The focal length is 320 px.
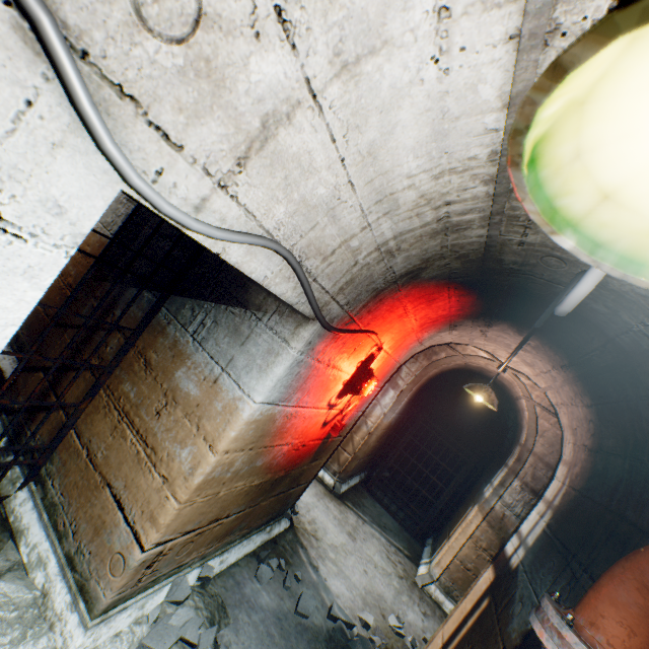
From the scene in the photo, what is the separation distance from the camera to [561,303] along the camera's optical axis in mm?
917

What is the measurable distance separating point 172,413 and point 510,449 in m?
5.34

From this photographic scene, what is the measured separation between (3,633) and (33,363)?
63.9 inches

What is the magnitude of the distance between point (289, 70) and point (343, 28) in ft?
0.46

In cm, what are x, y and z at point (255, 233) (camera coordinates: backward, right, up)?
(-102, -22, 29)

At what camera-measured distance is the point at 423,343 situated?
11.2 ft

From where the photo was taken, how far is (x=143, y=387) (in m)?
1.99

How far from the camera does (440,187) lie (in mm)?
1235

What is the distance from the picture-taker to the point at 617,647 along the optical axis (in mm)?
1085

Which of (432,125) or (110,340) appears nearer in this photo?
(432,125)

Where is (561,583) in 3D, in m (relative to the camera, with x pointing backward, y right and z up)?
(-1.82, 1.33, -1.45)

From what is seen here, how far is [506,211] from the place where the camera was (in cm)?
136

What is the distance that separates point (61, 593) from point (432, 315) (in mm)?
2936

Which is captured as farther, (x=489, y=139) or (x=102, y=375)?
(x=102, y=375)

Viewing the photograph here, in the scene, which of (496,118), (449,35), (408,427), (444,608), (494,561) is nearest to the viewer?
(449,35)

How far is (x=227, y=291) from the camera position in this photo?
194 centimetres

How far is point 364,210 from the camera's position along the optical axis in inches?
48.6

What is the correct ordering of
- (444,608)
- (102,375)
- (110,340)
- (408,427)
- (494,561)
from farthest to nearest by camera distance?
(408,427) → (444,608) → (494,561) → (110,340) → (102,375)

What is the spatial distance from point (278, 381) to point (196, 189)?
1126 millimetres

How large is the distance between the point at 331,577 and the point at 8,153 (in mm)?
4230

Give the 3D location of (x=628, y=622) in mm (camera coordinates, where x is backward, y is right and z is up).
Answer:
(-1091, 1021, -1000)

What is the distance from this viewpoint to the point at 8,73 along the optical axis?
0.50m

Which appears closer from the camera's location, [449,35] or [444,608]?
[449,35]
